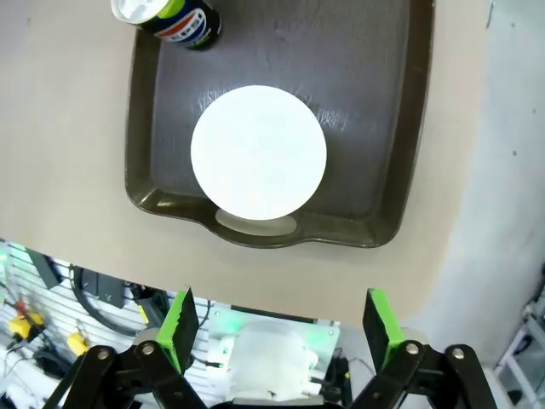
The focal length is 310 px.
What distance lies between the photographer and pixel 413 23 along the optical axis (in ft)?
0.800

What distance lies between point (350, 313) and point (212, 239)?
0.190 meters

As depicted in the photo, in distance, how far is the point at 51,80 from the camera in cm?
30.0

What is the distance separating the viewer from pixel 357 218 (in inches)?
12.55

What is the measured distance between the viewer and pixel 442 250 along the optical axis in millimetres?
324

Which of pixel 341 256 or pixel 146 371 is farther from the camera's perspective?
pixel 341 256

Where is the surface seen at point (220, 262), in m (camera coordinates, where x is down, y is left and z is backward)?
(0.060, 0.062, -0.355)

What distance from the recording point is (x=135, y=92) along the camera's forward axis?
0.908ft

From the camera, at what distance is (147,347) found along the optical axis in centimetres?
9.3

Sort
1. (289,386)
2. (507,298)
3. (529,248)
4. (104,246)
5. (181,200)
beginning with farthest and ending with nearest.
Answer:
(507,298) > (529,248) > (289,386) > (104,246) > (181,200)

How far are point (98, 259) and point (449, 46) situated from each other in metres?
0.500

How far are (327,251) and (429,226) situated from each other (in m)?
0.120

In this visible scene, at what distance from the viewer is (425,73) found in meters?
0.242

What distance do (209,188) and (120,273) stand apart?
0.712 feet

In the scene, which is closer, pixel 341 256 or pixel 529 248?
pixel 341 256

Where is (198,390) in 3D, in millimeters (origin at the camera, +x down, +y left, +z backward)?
(414, 172, -617)

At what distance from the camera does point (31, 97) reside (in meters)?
0.310
